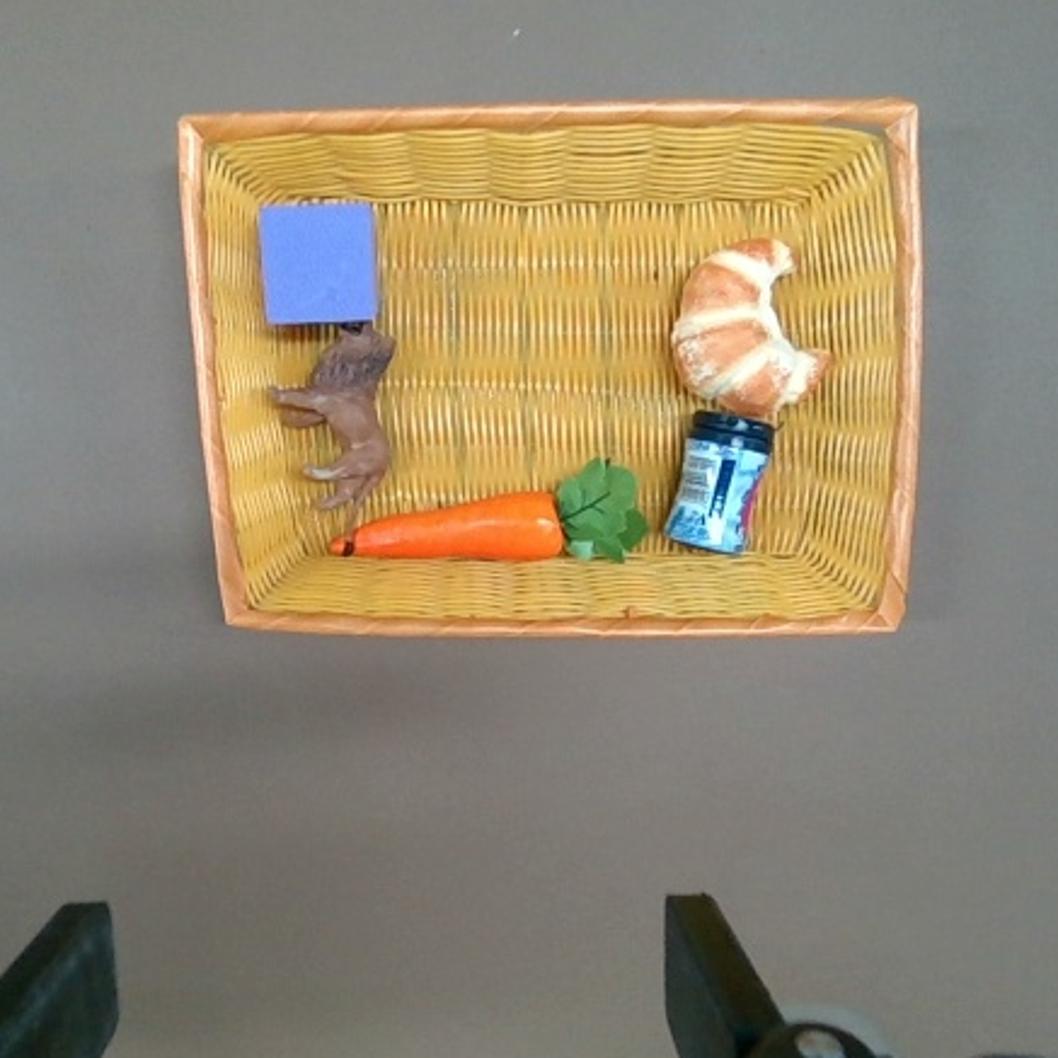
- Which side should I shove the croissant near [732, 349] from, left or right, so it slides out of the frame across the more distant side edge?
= right
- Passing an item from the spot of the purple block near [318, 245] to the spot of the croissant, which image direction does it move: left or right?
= right
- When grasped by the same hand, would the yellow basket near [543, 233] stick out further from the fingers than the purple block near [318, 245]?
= yes
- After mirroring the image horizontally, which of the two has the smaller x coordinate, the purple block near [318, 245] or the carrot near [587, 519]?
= the carrot
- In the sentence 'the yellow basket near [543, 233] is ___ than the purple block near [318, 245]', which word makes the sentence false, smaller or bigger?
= smaller
